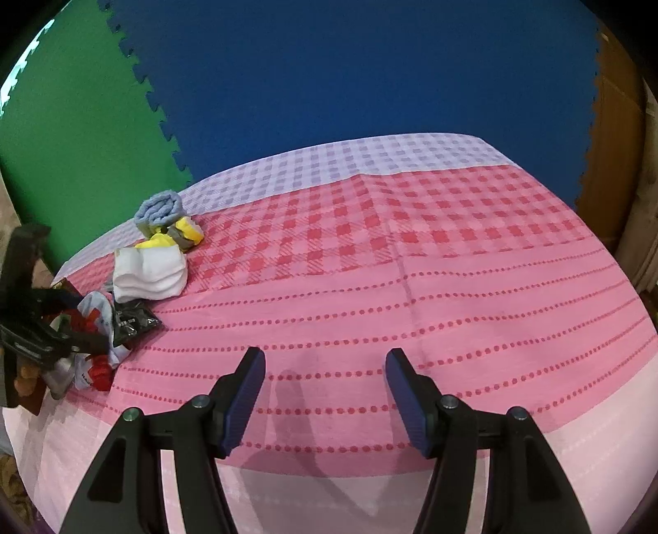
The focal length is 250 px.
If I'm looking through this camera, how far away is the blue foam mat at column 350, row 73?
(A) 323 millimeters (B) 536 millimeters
(A)

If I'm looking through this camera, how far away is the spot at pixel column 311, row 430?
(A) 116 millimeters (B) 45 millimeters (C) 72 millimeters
(A)

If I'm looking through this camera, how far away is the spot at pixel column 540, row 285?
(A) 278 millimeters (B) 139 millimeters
(B)

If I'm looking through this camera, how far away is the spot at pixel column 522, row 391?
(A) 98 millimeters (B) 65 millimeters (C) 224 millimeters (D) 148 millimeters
(A)

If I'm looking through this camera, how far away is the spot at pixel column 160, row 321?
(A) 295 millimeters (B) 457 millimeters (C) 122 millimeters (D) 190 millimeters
(D)

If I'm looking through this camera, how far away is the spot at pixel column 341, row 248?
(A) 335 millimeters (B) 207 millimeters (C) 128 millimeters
(B)

